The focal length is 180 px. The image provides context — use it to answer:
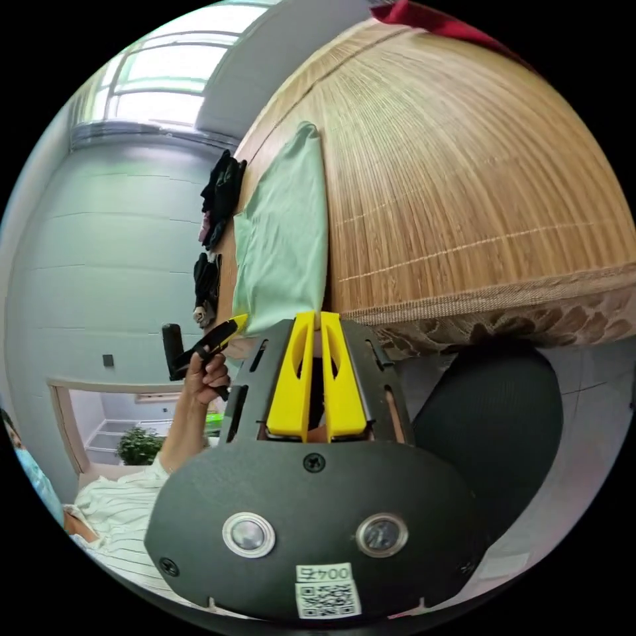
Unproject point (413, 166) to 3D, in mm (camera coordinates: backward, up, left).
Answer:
(-157, 186, -111)

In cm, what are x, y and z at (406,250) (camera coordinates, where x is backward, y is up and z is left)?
(-17.3, 7.6, -9.0)

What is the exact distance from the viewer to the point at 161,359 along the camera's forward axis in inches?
56.61

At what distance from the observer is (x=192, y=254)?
1729 mm

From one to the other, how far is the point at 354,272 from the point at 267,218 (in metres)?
0.322

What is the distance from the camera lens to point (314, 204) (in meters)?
0.277

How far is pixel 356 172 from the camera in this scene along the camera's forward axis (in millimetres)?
222

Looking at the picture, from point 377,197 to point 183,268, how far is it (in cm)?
220.0

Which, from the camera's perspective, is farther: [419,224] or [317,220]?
[317,220]

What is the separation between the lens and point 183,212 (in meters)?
1.627

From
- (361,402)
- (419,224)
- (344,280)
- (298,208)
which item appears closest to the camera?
(361,402)

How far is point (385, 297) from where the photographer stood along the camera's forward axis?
191 millimetres

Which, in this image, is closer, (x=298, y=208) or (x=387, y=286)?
(x=387, y=286)

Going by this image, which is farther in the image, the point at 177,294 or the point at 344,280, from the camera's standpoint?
the point at 177,294

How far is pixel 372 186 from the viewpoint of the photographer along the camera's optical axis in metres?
0.203

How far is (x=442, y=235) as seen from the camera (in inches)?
5.61

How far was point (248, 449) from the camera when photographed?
4.7 centimetres

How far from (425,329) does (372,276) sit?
0.085 meters

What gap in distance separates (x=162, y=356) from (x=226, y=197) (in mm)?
1657

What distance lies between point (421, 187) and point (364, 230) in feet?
0.294

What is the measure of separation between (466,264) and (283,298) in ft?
0.933

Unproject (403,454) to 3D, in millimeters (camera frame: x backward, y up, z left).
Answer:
(-45, -41, -26)

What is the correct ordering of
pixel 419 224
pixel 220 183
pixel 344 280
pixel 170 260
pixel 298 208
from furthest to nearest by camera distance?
pixel 170 260 > pixel 220 183 > pixel 298 208 > pixel 344 280 > pixel 419 224
